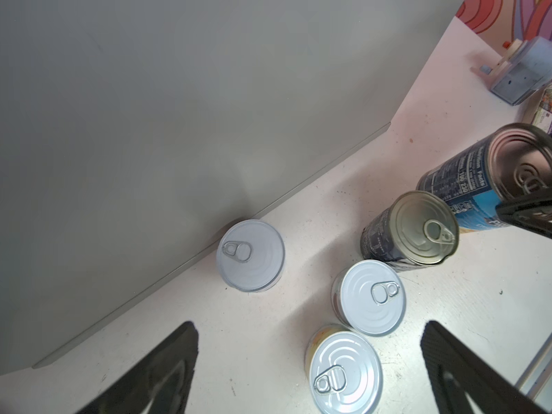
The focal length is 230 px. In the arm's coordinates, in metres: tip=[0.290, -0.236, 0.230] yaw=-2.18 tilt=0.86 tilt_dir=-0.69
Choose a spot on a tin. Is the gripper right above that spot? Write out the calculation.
Tin: pixel (368, 300)
Where the gripper would land: (290, 316)
Offset right in the image ≈ 0.083 m
Offset up in the image ≈ 0.017 m
Image right, in the arm's axes = (cos(yaw), sin(yaw)) = (cos(-2.18), sin(-2.18)) = (-0.572, -0.820)
Image up, in the arm's axes = (-sin(yaw), cos(yaw)) = (0.820, -0.572)
Move = offset right × image right + offset up × image up = 0.083 × (-0.572, -0.820) + 0.017 × (0.820, -0.572) = (-0.034, -0.078) m
Target = tip + move = (0.290, -0.236) + (-0.034, -0.078) = (0.256, -0.314) m
Distance to move = √((-0.034)² + (-0.078)²) = 0.085 m
Lined up (within 0.02 m)? 0.085 ≥ 0.02, so no
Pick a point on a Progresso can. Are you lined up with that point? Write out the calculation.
Progresso can: pixel (516, 162)
Where the gripper would land: (290, 316)
Offset right in the image ≈ 0.191 m
Offset up in the image ≈ 0.121 m
Image right, in the arm's axes = (cos(yaw), sin(yaw)) = (cos(-2.18), sin(-2.18)) = (-0.572, -0.820)
Image up, in the arm's axes = (-sin(yaw), cos(yaw)) = (0.820, -0.572)
Move = offset right × image right + offset up × image up = 0.191 × (-0.572, -0.820) + 0.121 × (0.820, -0.572) = (-0.010, -0.226) m
Target = tip + move = (0.290, -0.236) + (-0.010, -0.226) = (0.280, -0.462) m
Distance to move = √((-0.010)² + (-0.226)²) = 0.226 m
Lined up (within 0.02 m)? 0.226 ≥ 0.02, so no
